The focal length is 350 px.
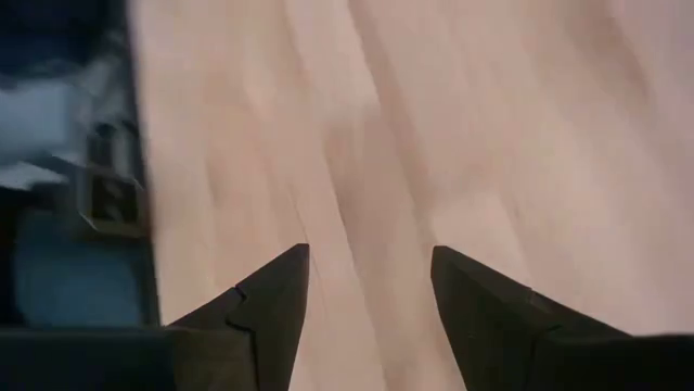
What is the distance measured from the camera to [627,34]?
0.669ft

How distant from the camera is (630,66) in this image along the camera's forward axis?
199 mm

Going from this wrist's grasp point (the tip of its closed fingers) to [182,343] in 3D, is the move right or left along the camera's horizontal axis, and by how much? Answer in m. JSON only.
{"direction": "left", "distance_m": 0.029}

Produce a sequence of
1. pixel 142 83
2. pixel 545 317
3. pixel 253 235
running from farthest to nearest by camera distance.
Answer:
pixel 142 83
pixel 253 235
pixel 545 317

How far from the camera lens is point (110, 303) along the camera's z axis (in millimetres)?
265

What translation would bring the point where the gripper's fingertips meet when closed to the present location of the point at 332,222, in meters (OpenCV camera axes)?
(-0.018, -0.002, 0.123)

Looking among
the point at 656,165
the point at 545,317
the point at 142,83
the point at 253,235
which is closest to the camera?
the point at 545,317

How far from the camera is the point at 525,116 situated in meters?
0.210

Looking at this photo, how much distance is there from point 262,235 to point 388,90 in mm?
133

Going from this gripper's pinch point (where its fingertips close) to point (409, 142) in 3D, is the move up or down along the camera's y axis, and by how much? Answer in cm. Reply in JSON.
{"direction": "up", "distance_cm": 5.4}

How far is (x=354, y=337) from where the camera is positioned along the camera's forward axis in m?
0.209

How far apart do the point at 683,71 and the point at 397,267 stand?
0.623 feet

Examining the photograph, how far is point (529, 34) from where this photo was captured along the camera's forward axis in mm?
222

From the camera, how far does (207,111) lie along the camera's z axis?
29.2 cm

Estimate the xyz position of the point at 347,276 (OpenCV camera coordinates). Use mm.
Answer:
(2, 49, 220)

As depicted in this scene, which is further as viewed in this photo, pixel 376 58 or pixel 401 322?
pixel 376 58

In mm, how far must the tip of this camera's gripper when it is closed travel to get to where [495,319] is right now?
45

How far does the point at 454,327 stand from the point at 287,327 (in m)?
0.042

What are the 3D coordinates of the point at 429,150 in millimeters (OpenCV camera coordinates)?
(55, -30, 223)

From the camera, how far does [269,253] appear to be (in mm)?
241

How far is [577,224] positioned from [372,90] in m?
0.151

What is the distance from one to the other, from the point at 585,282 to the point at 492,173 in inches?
2.92

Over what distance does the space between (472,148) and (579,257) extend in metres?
0.083

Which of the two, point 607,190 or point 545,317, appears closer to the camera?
point 545,317

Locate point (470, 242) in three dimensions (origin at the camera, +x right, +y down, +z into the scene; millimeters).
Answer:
(73, 26, 202)

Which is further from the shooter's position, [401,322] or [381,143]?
[381,143]

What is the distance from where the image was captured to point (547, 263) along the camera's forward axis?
18.7 centimetres
